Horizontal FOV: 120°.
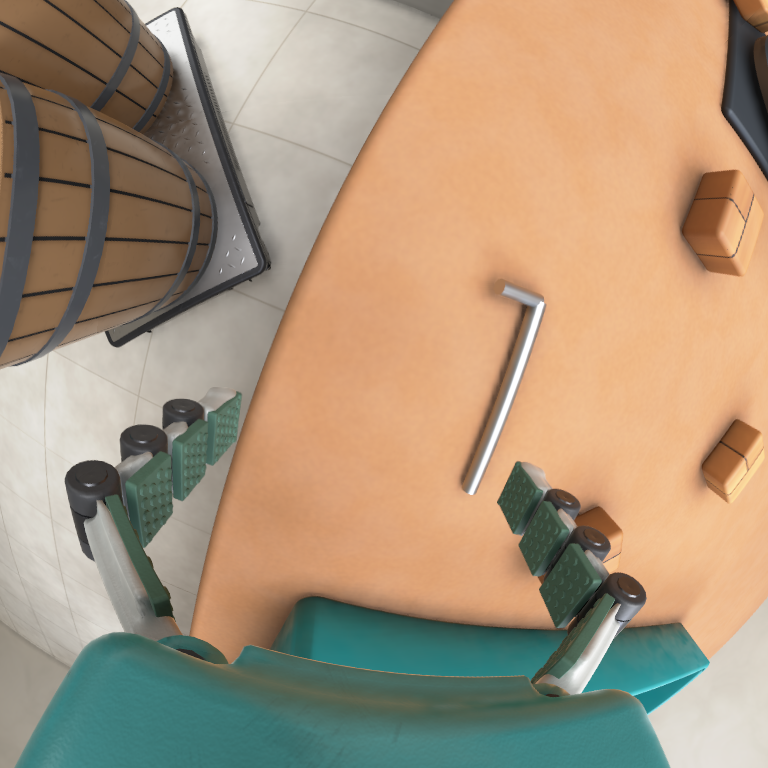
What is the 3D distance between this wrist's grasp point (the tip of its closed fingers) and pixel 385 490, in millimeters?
119

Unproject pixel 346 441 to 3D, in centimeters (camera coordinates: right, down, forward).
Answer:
(-2.5, 3.8, 24.1)

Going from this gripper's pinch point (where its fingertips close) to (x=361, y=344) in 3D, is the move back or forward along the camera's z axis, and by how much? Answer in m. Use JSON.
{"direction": "forward", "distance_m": 0.074}

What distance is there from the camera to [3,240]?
0.173 m

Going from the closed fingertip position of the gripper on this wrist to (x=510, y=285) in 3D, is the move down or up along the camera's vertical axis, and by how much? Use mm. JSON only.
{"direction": "up", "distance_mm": 84}

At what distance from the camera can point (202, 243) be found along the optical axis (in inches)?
24.77

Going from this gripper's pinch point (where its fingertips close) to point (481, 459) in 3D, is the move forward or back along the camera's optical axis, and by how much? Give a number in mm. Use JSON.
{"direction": "forward", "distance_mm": 94}

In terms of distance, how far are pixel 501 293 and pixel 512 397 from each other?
6.9 cm

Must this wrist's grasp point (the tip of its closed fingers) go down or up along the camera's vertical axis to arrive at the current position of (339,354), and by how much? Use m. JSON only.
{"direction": "up", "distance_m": 0.046}

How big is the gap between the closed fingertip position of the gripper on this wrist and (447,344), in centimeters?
10.3

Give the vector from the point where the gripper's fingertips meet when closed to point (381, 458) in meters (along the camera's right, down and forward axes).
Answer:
(0.001, 0.023, 0.100)

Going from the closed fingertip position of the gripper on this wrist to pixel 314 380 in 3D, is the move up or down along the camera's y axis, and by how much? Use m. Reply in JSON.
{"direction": "up", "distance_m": 0.030}

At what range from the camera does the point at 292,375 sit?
223 mm

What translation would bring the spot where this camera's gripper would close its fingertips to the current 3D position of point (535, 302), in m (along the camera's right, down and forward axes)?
(0.095, -0.078, 0.061)

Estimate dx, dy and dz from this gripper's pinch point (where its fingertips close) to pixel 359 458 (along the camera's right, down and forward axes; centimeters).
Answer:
(-1.4, 2.3, 9.9)

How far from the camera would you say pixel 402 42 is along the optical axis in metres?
0.700

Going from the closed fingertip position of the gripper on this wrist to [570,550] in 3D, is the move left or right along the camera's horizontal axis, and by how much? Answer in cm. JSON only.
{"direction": "right", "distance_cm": 6.0}

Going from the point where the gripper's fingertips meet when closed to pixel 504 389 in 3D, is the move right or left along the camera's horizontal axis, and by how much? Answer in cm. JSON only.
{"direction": "right", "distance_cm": 8.1}

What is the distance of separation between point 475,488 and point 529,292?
13.8 cm
